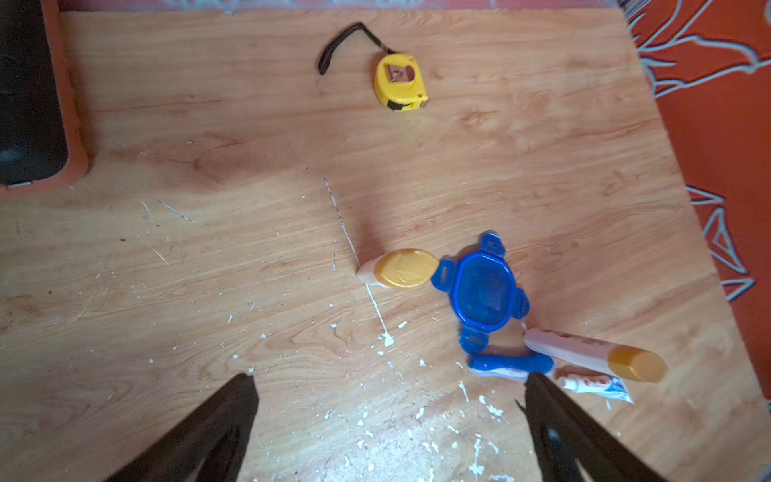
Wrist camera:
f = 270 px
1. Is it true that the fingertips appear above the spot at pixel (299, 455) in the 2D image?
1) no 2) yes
2
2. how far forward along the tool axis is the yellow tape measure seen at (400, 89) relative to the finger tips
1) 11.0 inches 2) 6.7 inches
1
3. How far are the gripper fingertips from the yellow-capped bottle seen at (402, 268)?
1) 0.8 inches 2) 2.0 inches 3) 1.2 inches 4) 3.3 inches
4
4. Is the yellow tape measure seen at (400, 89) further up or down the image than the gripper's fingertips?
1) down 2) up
2
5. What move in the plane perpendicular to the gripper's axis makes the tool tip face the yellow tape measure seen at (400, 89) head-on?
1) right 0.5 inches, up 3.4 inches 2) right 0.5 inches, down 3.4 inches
1
